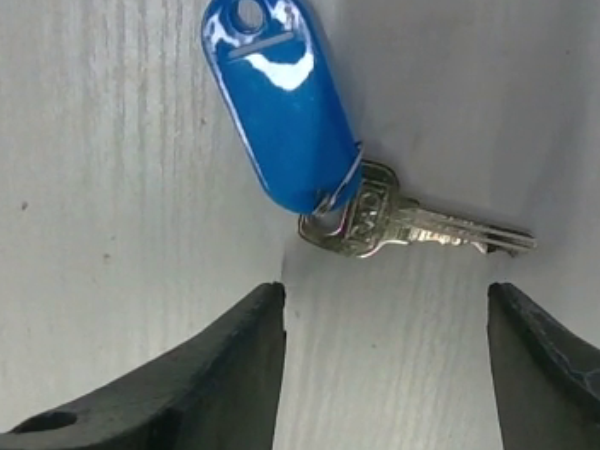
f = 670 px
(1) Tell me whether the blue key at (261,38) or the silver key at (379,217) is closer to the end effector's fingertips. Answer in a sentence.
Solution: Between the blue key at (261,38) and the silver key at (379,217), the end effector is closest to the silver key.
